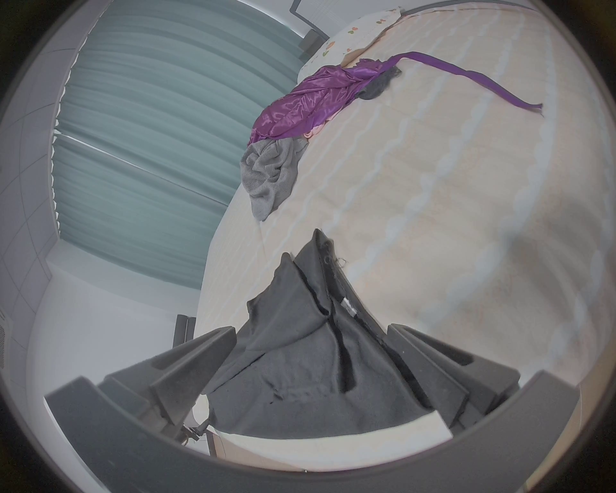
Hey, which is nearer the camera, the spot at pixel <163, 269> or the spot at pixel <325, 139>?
spot at pixel <325, 139>
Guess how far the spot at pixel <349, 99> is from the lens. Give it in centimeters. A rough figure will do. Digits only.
28
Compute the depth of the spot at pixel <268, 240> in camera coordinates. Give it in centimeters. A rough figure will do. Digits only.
35
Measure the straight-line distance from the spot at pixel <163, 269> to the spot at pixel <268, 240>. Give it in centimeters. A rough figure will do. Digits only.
261
